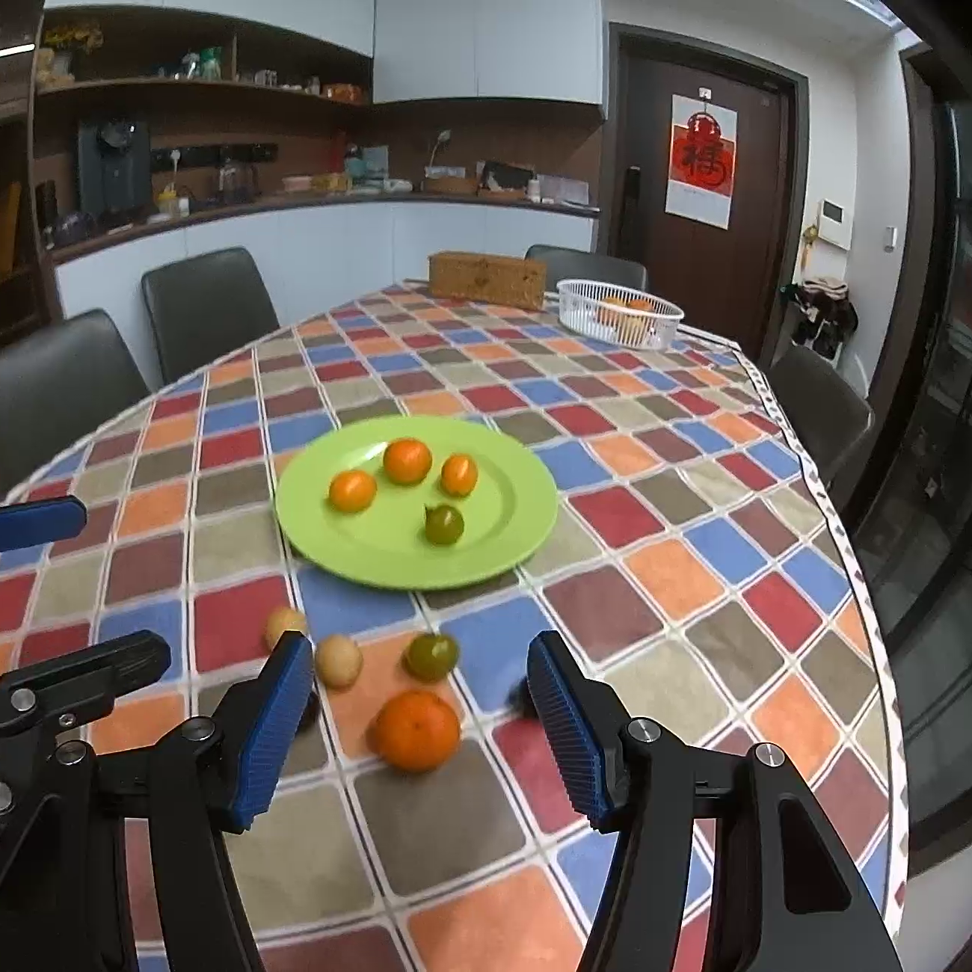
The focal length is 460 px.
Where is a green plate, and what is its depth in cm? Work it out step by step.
Position in the image: (382, 548)
Edges: (276, 503), (556, 503)
Apparent size = 556 − 276 = 280 px
Physical size ≈ 21.5 cm
Depth = focal length × physical size / apparent size = 460 × 21.5 / 280 = 35.3 cm
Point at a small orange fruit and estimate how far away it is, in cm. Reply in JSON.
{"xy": [415, 730], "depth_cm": 19.4}
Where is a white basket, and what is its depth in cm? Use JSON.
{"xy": [585, 312], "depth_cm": 74.8}
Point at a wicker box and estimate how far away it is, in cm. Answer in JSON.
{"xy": [511, 281], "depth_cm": 87.8}
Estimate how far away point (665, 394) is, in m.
0.581
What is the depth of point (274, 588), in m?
0.300
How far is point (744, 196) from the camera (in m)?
1.401
